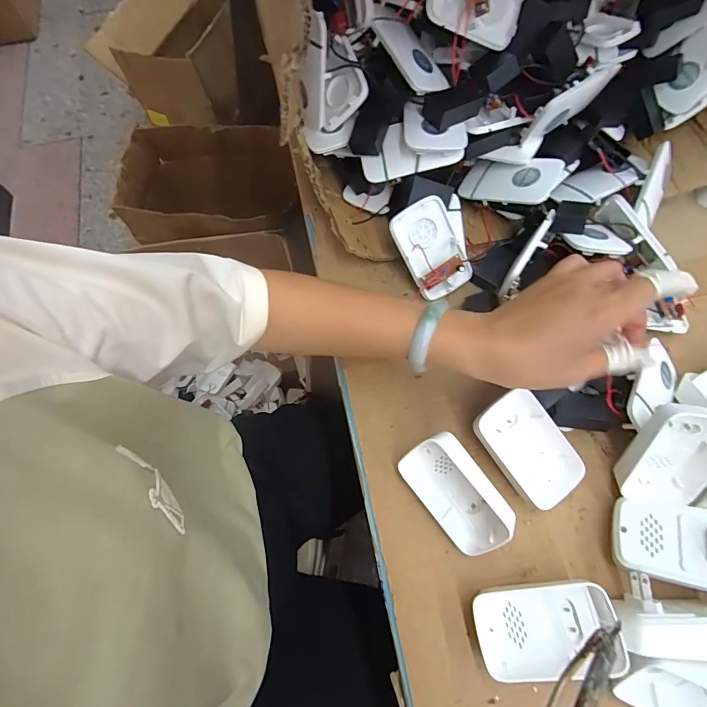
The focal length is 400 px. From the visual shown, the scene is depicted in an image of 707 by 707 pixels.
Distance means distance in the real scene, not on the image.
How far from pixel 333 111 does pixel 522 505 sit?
0.407m

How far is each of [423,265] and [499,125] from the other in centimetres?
15.4

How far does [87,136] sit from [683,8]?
185.1cm

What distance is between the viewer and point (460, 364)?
0.966 ft

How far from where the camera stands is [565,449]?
1.160ft

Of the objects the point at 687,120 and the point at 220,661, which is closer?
the point at 220,661

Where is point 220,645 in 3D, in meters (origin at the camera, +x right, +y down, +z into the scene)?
(-0.100, 0.220, 0.304)

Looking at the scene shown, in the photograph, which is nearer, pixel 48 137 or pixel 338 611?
pixel 338 611

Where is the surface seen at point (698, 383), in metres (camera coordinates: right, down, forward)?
(0.311, 0.027, 0.363)

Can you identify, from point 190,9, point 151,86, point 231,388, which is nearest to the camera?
point 231,388

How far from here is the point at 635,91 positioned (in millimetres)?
445

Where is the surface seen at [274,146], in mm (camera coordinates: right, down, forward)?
(-214, -565, 1101)

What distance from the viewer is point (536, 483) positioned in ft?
1.131

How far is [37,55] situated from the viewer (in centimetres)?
173.6

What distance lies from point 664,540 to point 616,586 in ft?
0.183

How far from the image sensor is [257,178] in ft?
3.968

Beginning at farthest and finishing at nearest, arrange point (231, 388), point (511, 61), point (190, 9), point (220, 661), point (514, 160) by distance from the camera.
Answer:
1. point (190, 9)
2. point (231, 388)
3. point (514, 160)
4. point (511, 61)
5. point (220, 661)

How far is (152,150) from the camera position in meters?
1.105

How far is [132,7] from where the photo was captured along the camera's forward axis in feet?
4.228

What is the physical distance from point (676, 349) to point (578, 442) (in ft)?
0.489

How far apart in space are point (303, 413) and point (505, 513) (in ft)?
1.143

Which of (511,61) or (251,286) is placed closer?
(251,286)

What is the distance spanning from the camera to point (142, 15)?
1319 mm
